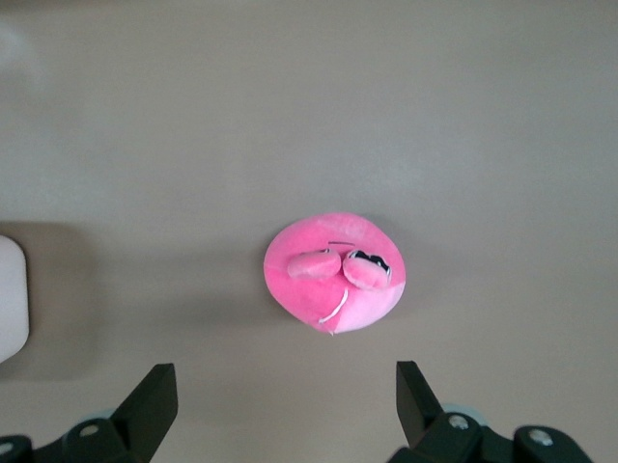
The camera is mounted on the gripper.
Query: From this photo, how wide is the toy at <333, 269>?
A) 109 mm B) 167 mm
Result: B) 167 mm
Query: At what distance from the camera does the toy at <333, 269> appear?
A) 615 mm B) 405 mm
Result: B) 405 mm
